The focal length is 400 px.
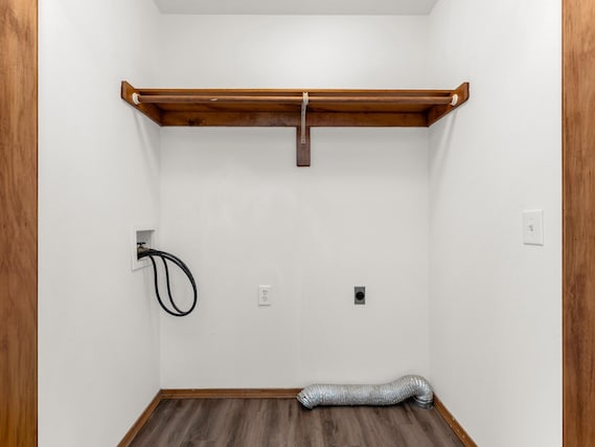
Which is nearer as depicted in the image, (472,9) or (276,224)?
(472,9)

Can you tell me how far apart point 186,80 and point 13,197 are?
4.83ft

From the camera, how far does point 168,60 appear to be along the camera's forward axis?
7.47 feet

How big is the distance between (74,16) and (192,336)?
5.42ft

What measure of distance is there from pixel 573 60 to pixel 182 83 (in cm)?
191

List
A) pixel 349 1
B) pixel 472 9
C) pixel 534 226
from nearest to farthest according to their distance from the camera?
pixel 534 226 < pixel 472 9 < pixel 349 1

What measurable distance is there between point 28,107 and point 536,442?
180cm

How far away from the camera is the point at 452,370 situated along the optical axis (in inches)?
76.6

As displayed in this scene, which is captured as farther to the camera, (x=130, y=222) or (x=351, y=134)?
(x=351, y=134)

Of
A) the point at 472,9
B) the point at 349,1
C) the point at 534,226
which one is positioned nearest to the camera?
the point at 534,226

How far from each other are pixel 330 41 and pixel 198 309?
1723mm

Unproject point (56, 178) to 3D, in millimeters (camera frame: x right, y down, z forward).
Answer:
(-741, -139, 1246)

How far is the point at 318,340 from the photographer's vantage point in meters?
2.30

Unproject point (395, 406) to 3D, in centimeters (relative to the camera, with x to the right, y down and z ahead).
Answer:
(54, 100, 215)

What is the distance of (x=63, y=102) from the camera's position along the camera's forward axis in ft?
4.21

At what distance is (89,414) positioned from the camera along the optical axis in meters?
1.47

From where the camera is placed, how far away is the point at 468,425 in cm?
176

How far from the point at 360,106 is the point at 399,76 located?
39 centimetres

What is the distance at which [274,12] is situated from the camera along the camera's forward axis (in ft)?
7.37

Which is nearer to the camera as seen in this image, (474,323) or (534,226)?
(534,226)

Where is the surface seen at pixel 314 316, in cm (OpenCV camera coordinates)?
(10, 54, 230)

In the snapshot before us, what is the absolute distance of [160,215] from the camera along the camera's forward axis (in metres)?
2.27

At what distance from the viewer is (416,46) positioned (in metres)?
2.28
